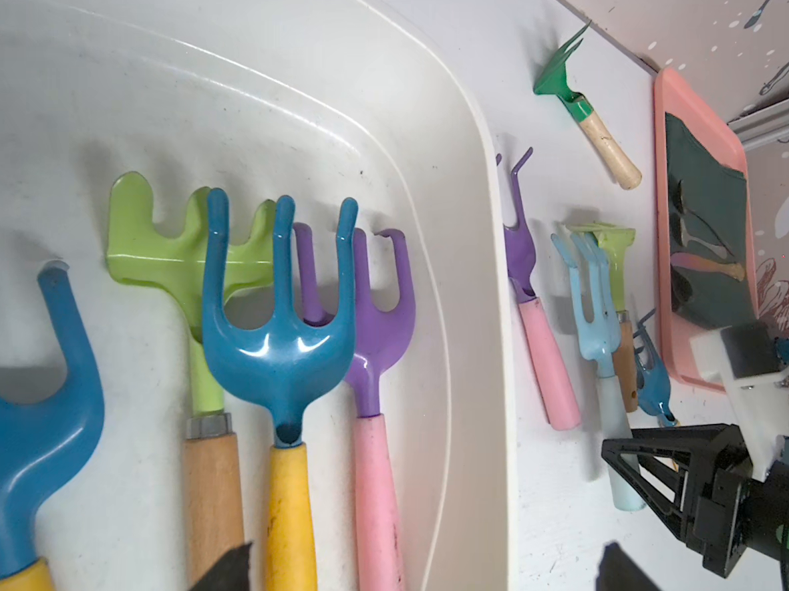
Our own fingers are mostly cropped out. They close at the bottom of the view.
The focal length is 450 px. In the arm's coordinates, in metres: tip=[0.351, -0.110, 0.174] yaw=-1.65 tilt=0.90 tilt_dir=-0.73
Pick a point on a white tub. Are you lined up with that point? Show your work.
White tub: pixel (15, 59)
Where the gripper would land if lowered vertically: (237, 483)
Error right in the picture ≈ -0.098 m
Error up in the picture ≈ 0.165 m
Picture right, in the arm's axes = (cos(yaw), sin(yaw)) = (cos(-1.65), sin(-1.65)) = (-0.079, -0.997)
Picture up, in the arm's axes = (-sin(yaw), cos(yaw)) = (0.997, -0.079)
Move = error right · picture right + error up · picture up = -0.098 · (-0.079, -0.997) + 0.165 · (0.997, -0.079) = (0.172, 0.085) m
Target = tip + move = (0.351, -0.110) + (0.172, 0.085) = (0.523, -0.025) m
Length of the move = √(0.172² + 0.085²) = 0.192 m
Lined up (within 0.02 m)? 0.192 ≥ 0.02, so no
